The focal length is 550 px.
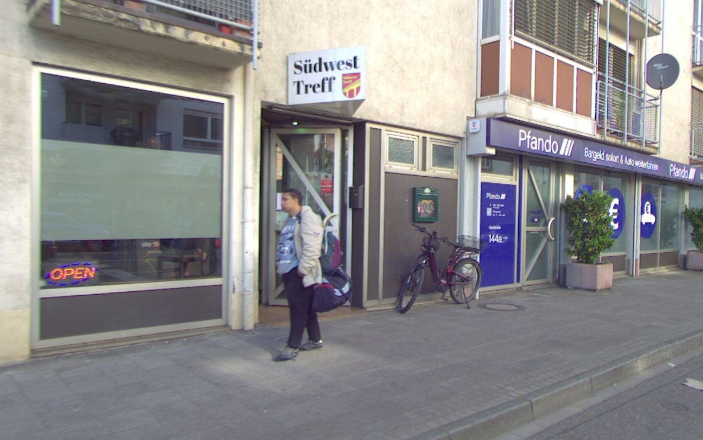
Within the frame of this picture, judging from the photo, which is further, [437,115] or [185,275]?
[437,115]

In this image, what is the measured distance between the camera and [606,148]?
11.0 meters

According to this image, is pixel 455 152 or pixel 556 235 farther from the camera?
pixel 556 235

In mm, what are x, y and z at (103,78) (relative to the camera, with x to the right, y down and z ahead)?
(-2415, -1329, 5536)

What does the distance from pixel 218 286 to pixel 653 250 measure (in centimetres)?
1227

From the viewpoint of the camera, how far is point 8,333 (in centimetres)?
497

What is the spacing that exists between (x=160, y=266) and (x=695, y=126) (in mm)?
15777

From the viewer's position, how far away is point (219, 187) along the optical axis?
632 centimetres

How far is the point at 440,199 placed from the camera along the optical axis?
8.65m

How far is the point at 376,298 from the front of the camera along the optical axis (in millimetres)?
7792

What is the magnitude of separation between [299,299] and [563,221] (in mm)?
7562

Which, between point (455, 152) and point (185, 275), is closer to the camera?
point (185, 275)

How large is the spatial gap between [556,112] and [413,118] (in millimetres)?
3062

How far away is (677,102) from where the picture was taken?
48.1ft

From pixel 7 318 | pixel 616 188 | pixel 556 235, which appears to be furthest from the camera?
pixel 616 188

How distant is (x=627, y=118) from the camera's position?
37.0 ft

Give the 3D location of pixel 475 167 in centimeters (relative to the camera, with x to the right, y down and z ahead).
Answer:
(249, -102, 1080)

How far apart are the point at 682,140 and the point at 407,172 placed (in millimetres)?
11042

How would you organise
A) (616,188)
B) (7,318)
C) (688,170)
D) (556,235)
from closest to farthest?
1. (7,318)
2. (556,235)
3. (616,188)
4. (688,170)

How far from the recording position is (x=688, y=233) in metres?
15.4

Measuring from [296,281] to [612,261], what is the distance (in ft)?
32.1

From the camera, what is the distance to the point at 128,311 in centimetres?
568

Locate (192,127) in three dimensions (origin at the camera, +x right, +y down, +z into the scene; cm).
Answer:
(-240, -134, 846)
